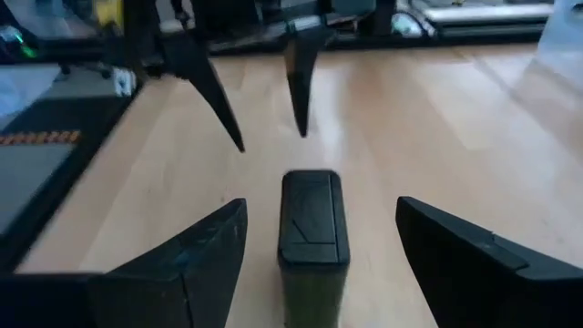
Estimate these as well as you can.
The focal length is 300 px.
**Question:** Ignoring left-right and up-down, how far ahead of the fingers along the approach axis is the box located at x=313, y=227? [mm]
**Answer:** approx. 12 mm

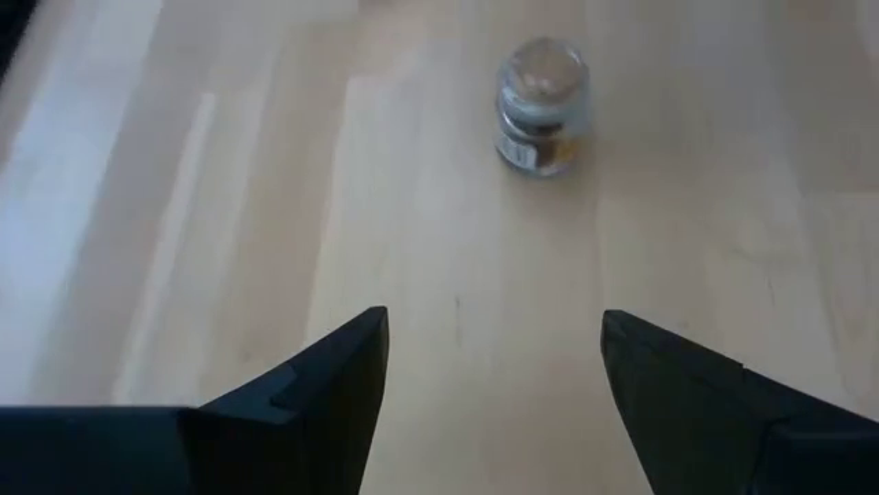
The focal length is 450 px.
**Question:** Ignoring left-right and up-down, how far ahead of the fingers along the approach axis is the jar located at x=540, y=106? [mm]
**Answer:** approx. 97 mm

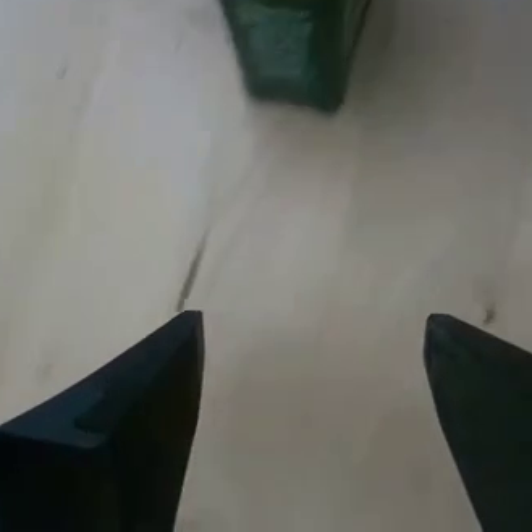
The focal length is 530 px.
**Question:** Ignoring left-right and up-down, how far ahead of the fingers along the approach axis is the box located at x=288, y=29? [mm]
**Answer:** approx. 39 mm

